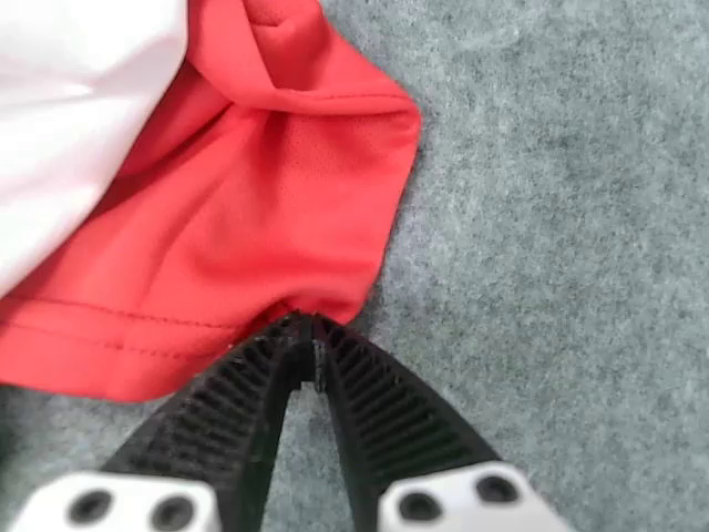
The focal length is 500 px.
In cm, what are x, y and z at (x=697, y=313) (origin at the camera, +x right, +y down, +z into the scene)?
(10.7, 1.7, 15.5)

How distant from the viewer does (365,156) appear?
0.141 metres

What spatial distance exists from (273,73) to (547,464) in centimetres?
13.3

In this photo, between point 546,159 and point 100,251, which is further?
point 546,159

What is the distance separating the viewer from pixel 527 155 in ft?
0.496

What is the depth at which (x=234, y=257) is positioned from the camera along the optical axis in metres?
0.128

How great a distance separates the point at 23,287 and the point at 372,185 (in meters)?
0.090

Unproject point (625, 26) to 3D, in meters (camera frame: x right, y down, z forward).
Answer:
(0.087, -0.073, 0.159)

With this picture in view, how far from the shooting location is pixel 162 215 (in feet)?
0.408

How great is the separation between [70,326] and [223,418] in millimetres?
52

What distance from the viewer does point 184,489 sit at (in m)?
0.074

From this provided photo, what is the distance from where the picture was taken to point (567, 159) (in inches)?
6.01

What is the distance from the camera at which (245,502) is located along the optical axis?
81 millimetres

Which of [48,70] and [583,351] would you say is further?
[583,351]

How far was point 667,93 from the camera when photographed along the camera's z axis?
159mm

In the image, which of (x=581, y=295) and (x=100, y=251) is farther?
(x=581, y=295)

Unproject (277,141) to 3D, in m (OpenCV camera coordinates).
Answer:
(-0.019, -0.032, 0.136)

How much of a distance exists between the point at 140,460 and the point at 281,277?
2.26 inches

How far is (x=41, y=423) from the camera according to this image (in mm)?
131

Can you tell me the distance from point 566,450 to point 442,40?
0.126 metres

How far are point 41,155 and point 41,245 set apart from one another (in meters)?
0.022
